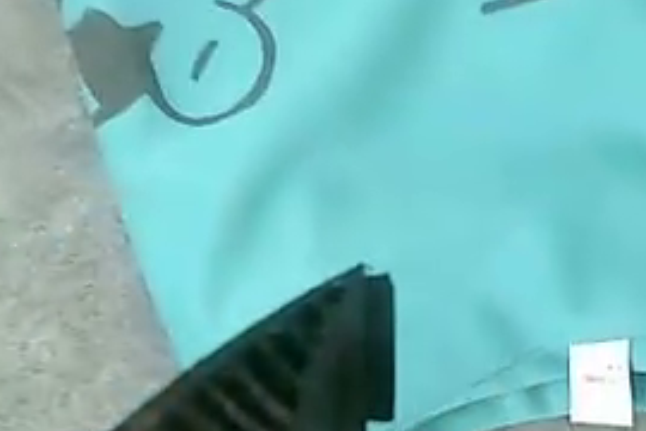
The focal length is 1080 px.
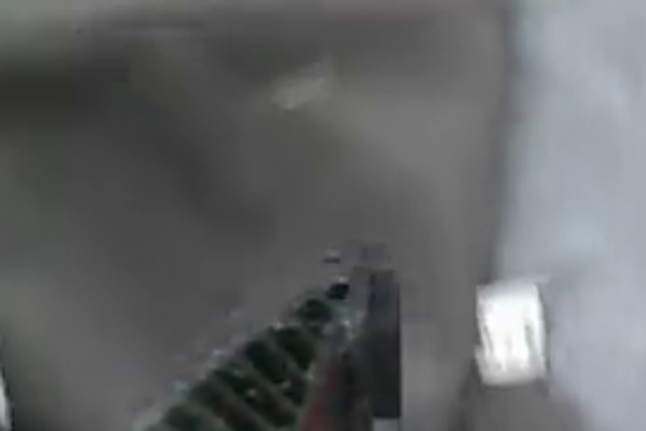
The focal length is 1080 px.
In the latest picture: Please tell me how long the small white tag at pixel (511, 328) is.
21 millimeters

